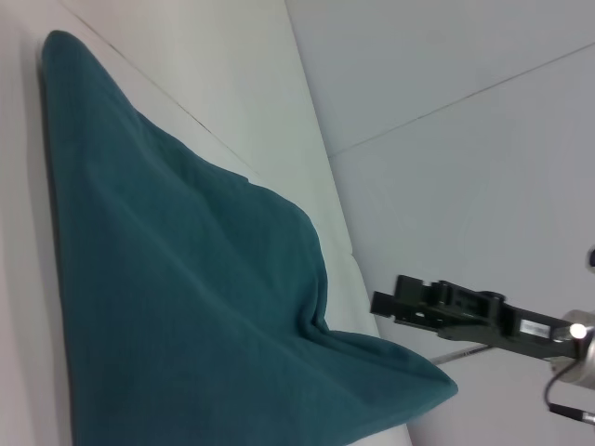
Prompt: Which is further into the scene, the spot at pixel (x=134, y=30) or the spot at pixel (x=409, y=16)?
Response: The spot at pixel (x=409, y=16) lies farther out.

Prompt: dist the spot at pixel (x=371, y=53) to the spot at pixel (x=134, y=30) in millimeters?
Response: They're about 624 mm apart.

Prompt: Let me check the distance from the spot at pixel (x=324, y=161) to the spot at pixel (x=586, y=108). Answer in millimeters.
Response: Around 387 mm.

